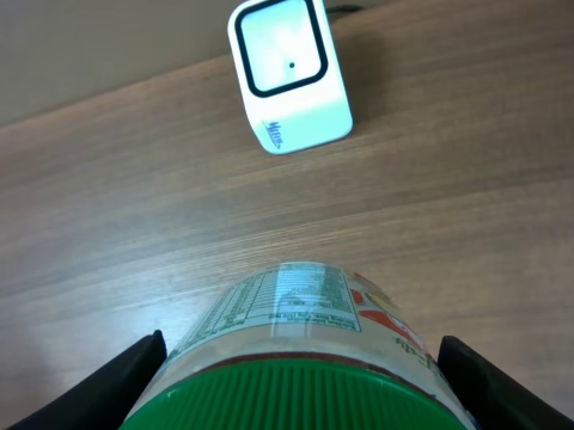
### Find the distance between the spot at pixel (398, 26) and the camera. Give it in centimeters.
40.4

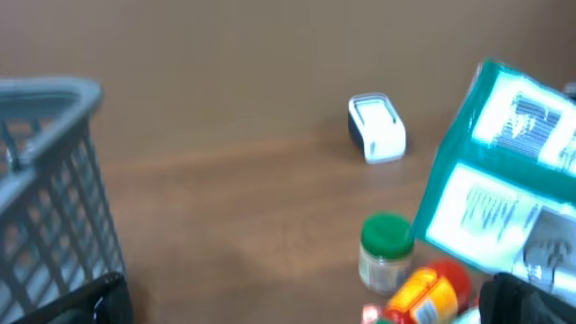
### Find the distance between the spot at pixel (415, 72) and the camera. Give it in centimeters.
81.4

